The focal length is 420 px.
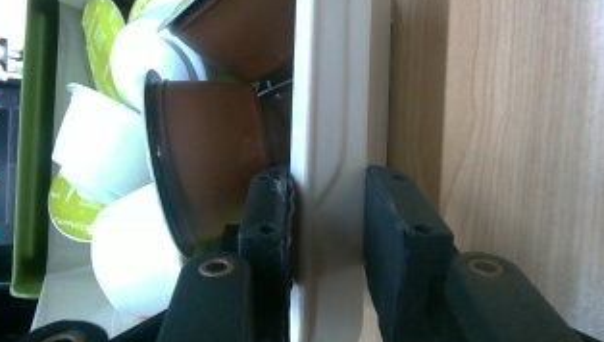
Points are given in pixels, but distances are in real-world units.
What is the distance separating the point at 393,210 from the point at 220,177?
36mm

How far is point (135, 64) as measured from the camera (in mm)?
123

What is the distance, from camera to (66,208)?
6.95 inches

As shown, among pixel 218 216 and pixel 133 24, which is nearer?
pixel 218 216

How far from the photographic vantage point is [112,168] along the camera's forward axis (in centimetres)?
13.8

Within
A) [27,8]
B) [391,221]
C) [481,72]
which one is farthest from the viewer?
[27,8]

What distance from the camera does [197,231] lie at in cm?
8.9

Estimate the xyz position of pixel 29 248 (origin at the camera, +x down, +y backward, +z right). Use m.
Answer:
(0.035, -0.184, -0.124)

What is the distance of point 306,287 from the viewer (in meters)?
0.084

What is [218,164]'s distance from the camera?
88 millimetres

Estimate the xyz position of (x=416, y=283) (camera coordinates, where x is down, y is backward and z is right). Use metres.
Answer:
(0.019, -0.072, 0.020)

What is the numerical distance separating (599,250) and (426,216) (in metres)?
0.046

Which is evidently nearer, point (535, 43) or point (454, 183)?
point (535, 43)

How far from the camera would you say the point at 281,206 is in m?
0.079

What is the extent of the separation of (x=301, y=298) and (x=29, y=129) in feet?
0.547

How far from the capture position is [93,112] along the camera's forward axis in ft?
0.440

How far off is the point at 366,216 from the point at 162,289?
5.9cm

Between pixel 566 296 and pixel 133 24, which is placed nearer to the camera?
pixel 566 296

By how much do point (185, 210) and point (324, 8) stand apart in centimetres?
4.9

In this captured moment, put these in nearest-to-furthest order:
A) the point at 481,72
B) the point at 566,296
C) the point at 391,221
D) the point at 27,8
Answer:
1. the point at 391,221
2. the point at 566,296
3. the point at 481,72
4. the point at 27,8

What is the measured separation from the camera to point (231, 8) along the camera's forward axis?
0.090m

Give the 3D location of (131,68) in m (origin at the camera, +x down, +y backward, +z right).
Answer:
(-0.031, -0.125, -0.051)
